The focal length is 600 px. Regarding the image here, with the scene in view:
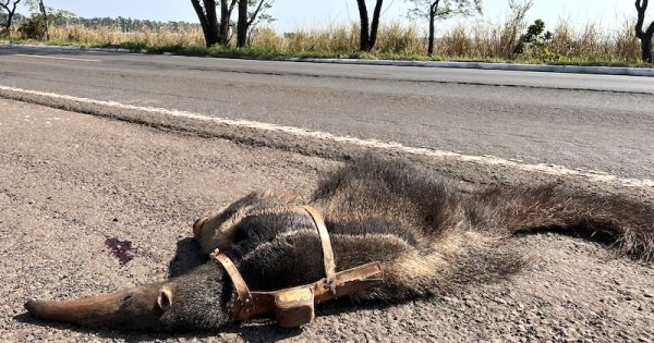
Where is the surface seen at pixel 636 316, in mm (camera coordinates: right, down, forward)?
(1277, 599, 2471)

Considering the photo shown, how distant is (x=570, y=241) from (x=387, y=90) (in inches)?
266

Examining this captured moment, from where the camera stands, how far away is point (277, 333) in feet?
7.73

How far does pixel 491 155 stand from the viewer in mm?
5109

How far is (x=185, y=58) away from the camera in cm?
1917

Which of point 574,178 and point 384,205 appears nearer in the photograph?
point 384,205

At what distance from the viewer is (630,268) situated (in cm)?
293

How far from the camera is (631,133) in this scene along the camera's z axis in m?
6.14

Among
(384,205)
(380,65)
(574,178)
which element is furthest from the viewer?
(380,65)

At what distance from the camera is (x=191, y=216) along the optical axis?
3559 mm

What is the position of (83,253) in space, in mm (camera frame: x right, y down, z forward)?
(-1228, 412, 3014)

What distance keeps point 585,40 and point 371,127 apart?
674 inches

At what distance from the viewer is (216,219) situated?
2865 mm

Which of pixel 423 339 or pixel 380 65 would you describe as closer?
pixel 423 339

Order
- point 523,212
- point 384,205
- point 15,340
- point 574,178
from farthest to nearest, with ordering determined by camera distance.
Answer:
point 574,178 → point 523,212 → point 384,205 → point 15,340

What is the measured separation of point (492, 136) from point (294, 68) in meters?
9.64

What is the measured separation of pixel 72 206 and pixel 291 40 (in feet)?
78.6

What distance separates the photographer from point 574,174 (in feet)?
14.8

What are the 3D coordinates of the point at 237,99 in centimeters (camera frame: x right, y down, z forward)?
(-128, -102, 851)

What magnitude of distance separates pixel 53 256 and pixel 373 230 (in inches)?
64.0

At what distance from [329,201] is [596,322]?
1.24 m

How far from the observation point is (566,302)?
257 centimetres
